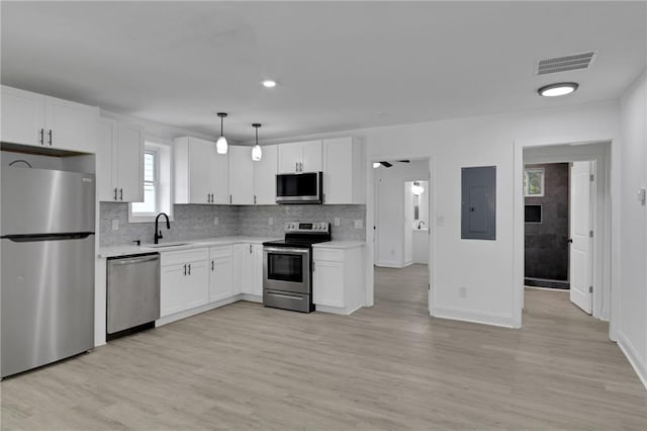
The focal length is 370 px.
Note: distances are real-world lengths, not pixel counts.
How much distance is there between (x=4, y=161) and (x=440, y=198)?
4.65 m

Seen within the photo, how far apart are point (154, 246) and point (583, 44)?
4.56 meters

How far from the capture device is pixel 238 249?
545 centimetres

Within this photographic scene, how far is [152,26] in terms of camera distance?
2344 mm

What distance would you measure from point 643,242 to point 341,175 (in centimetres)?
323

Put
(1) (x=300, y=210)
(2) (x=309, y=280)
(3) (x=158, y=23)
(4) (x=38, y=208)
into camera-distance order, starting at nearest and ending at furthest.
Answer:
(3) (x=158, y=23)
(4) (x=38, y=208)
(2) (x=309, y=280)
(1) (x=300, y=210)

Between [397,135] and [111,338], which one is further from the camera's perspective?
[397,135]

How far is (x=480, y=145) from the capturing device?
4.51 metres

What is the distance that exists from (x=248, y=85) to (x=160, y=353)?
264 cm

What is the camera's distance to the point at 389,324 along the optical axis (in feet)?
14.6

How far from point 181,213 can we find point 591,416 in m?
4.94

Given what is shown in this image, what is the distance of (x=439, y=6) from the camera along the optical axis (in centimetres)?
210

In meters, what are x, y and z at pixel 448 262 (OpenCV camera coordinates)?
(1.57, 0.59, 4.71)

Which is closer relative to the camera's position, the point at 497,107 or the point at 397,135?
the point at 497,107

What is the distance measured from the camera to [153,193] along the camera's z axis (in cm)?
507

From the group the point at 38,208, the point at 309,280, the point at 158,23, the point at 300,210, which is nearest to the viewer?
the point at 158,23

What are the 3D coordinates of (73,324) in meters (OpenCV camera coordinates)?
(-2.26, 0.98, 3.38)

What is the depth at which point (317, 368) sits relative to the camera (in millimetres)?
3184

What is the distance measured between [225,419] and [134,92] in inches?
120

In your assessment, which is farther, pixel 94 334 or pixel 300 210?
pixel 300 210

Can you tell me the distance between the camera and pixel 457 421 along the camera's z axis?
7.80ft

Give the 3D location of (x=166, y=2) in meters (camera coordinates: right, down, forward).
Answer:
(-0.87, -1.18, 2.07)

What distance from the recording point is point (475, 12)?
85.2 inches
